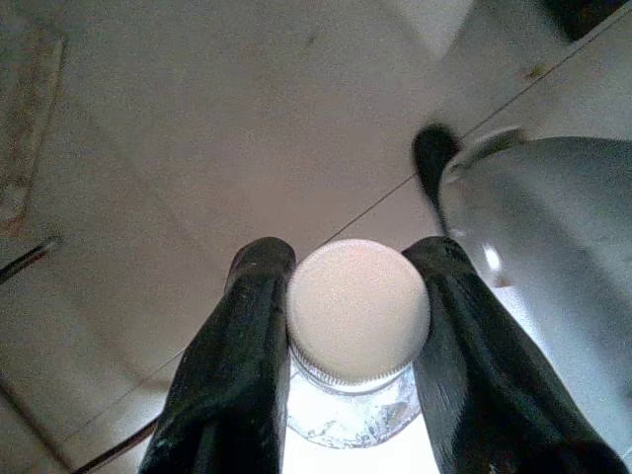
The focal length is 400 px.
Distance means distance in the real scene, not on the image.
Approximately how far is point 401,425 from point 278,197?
548 mm

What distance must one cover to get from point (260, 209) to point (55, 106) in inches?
15.54

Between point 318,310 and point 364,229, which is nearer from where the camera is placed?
point 318,310

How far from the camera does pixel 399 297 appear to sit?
0.250 feet

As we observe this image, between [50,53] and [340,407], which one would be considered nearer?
[340,407]

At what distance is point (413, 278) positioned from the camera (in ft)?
0.255

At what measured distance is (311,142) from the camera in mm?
596

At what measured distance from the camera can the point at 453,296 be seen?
0.072 m

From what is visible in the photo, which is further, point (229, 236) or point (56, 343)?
point (56, 343)

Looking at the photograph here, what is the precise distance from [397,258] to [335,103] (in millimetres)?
533

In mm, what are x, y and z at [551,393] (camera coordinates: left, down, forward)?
(-35, 24, 60)

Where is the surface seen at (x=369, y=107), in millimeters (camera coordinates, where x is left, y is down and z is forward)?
(-71, -182, 570)

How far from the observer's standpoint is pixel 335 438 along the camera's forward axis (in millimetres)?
103

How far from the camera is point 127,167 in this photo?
0.674m

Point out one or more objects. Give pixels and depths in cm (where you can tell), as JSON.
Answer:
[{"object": "smooth matt white cap", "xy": [357, 312], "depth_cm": 7.5}, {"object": "clear plastic bottle", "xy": [352, 415]}]

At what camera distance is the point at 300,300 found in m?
0.077

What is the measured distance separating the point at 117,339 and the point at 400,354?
86.3 centimetres

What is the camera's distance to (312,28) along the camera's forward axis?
0.557m
